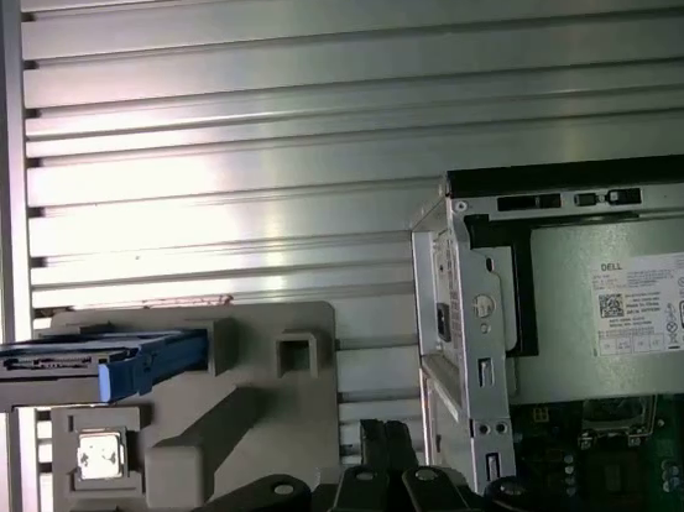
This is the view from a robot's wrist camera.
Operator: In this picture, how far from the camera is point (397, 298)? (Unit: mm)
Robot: The camera is 372 mm from point (397, 298).
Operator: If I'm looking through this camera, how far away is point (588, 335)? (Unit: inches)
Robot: About 8.2 in.
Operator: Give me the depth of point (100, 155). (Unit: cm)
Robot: I'd say 39.0 cm.
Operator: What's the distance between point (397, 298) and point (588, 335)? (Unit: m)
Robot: Looks like 0.175 m.
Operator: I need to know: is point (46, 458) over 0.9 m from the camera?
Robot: No
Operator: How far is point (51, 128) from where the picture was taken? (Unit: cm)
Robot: Somewhere near 39.2 cm.
